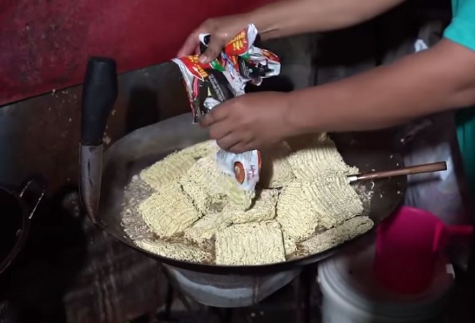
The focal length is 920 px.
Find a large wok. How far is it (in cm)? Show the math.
Position in the image: (183, 136)
Edge pixels: (83, 147), (403, 193)
Span in pixels = √((403 - 83)² + (193 - 147)²) = 323 px
Actual span ≈ 52.0 cm
Distance from the camera = focal length × actual span / span in pixels = 920 × 52.0 / 323 = 148.1 cm
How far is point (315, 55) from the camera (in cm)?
181.1
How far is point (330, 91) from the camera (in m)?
1.262
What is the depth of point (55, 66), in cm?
148.8
